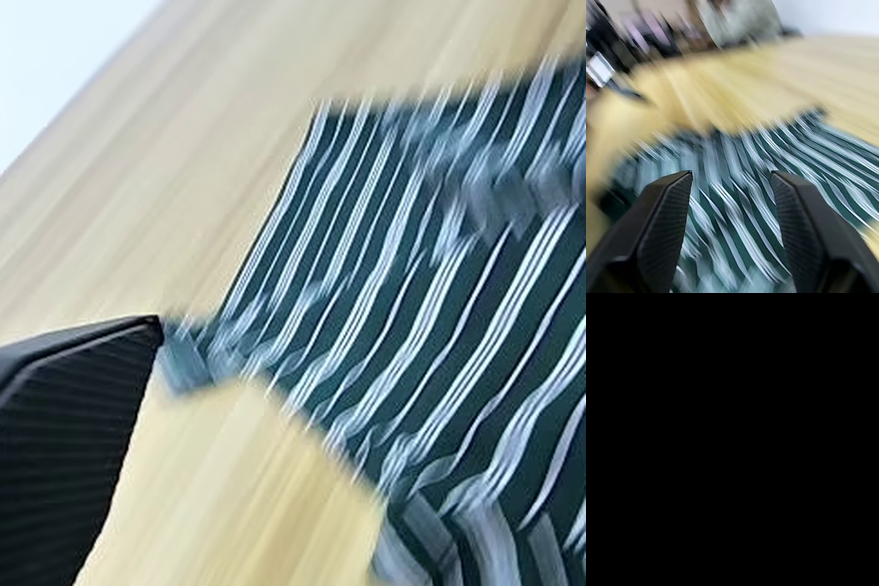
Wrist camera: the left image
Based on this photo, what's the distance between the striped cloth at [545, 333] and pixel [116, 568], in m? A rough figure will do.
Approx. 0.24m.
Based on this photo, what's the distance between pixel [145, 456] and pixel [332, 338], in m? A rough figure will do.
Approx. 0.13m.
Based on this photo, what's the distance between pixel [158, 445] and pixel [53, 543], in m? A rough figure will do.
Approx. 0.26m.
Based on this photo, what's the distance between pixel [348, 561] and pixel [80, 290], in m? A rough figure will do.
Approx. 0.36m.
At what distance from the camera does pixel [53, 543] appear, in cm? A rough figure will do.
Approx. 7cm.
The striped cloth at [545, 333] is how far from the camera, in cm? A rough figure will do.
Approx. 21cm.
